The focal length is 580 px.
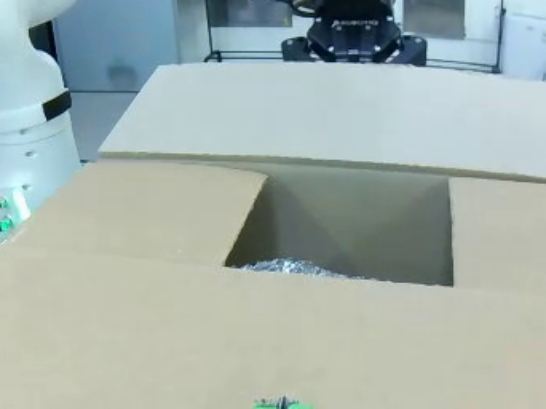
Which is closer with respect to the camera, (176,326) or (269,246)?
(176,326)

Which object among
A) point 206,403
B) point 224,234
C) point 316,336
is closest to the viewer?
point 206,403

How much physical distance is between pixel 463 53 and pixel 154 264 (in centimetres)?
399.2

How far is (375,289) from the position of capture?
22.3 cm

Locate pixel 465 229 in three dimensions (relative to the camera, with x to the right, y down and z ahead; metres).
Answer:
(0.095, 0.011, 0.276)

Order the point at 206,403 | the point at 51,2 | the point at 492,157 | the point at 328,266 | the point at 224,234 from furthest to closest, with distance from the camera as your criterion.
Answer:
the point at 51,2
the point at 328,266
the point at 492,157
the point at 224,234
the point at 206,403

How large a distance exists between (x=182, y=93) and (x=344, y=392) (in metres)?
0.30

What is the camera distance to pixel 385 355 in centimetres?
19.3

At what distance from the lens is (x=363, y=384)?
18.1cm

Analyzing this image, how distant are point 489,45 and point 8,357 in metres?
4.08

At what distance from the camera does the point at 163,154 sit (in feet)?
1.21

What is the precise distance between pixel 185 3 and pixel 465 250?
3953 millimetres

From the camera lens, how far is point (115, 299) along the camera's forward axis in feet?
0.74

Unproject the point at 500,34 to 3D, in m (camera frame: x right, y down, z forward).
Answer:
(1.516, -1.168, 3.584)

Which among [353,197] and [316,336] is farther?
[353,197]

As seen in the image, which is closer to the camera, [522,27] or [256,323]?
[256,323]

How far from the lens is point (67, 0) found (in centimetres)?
72.6

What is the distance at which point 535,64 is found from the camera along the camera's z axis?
3.52 metres

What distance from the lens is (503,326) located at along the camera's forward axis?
7.94 inches

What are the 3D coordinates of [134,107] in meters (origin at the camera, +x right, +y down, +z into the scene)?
(-0.101, -0.072, 0.415)

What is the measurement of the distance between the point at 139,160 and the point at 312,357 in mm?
221

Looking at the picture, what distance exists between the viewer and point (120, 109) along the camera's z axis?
145.24 inches
